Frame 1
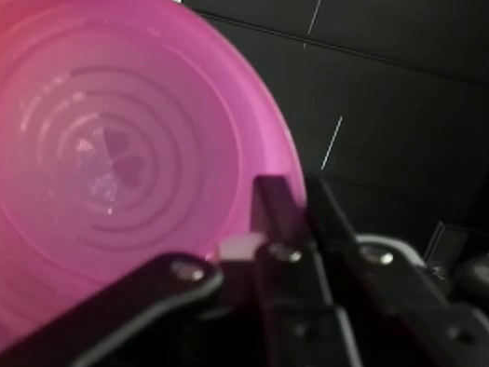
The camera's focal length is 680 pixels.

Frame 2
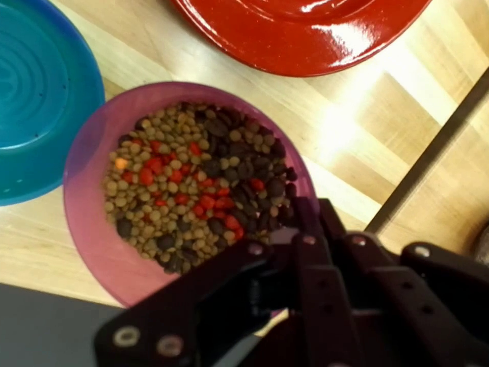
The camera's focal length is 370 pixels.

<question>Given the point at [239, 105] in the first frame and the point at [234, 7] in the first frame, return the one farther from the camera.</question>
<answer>the point at [234, 7] in the first frame</answer>
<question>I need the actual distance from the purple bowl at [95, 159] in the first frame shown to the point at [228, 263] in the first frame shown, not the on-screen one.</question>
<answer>65 millimetres</answer>
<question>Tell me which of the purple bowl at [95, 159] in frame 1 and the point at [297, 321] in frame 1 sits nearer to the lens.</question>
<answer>the point at [297, 321] in frame 1</answer>
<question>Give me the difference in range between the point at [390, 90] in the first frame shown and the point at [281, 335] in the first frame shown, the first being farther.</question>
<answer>5540 millimetres</answer>
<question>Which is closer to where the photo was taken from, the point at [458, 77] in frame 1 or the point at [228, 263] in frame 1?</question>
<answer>the point at [228, 263] in frame 1</answer>
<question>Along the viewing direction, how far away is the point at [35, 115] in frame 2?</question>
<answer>228 millimetres</answer>
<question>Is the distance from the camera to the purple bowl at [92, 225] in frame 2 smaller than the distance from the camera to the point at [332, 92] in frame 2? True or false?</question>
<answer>true</answer>
